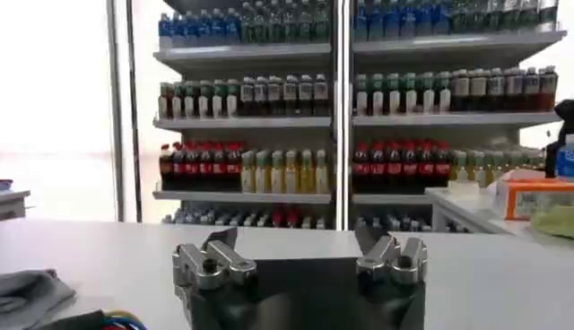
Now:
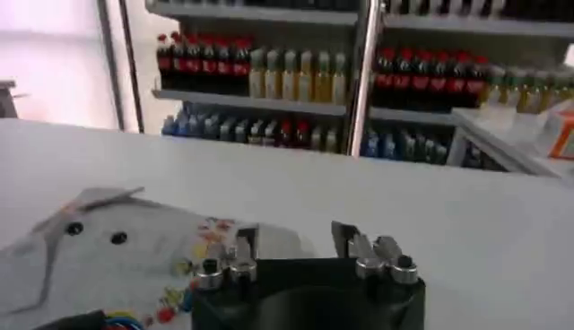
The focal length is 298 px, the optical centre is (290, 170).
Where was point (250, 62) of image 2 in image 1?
[242, 162]
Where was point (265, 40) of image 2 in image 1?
[256, 144]
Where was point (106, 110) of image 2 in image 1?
[109, 213]
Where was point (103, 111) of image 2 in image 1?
[107, 214]
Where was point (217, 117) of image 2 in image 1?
[212, 214]
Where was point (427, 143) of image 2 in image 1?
[412, 223]
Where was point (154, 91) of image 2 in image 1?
[155, 193]
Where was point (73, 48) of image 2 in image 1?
[86, 162]
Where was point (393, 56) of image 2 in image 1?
[367, 148]
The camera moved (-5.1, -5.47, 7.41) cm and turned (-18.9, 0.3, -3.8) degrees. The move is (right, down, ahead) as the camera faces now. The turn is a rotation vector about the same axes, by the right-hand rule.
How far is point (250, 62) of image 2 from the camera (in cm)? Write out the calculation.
In image 1: (242, 162)
Lens distortion: small
Without the rotation = (242, 162) rotated by (18.9, -0.3, 3.8) degrees = (241, 55)
Disparity in x = 241 - 250 = -9 px, too small to triangulate
Depth by eye ≈ 129.6 cm
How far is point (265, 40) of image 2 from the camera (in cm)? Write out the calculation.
In image 1: (256, 144)
Lens distortion: small
Without the rotation = (256, 144) rotated by (18.9, -0.3, 3.8) degrees = (257, 35)
Disparity in x = 257 - 265 = -8 px, too small to triangulate
Depth by eye ≈ 152.1 cm
